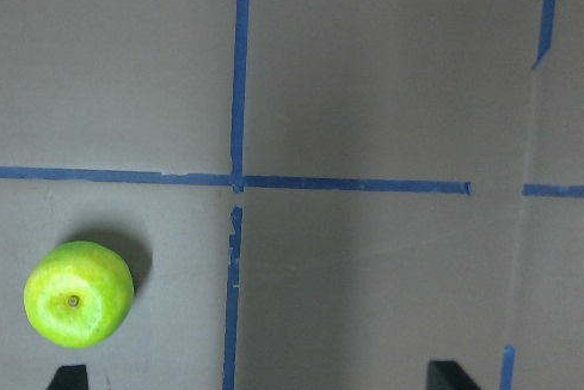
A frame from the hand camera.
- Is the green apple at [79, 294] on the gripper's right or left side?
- left
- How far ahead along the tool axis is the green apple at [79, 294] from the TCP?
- around 24.2 cm
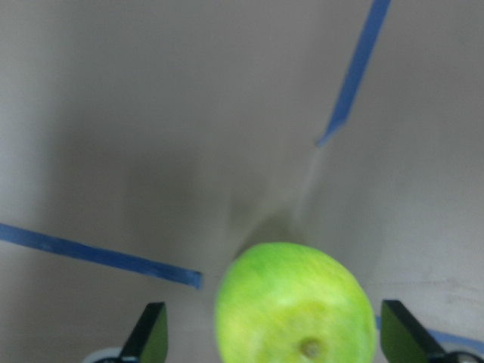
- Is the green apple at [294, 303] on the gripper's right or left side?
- right
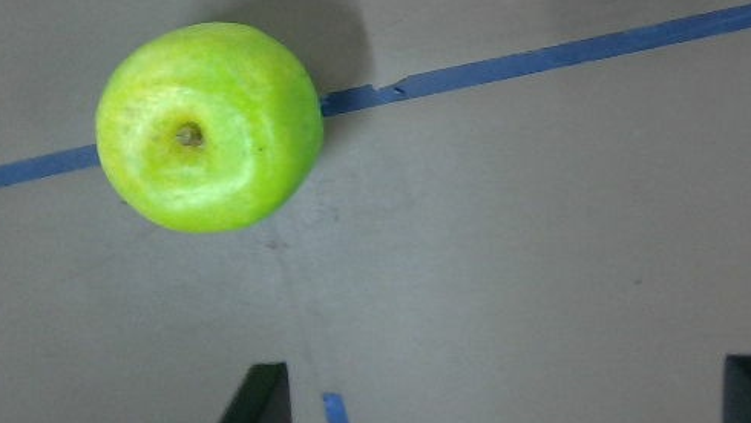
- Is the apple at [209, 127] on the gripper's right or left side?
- left
